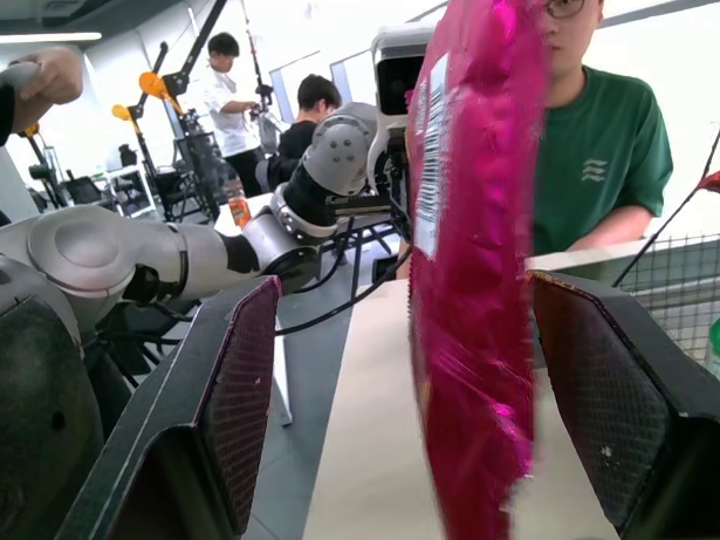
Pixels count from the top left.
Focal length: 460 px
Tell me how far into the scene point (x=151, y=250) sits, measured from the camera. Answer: 33.6 cm
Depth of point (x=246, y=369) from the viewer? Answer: 7.6 cm
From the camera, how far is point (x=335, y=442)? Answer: 43.5 cm
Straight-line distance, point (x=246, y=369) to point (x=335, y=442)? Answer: 38.8 cm
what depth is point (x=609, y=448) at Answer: 7.0 cm
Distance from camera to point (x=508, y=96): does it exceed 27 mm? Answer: Yes
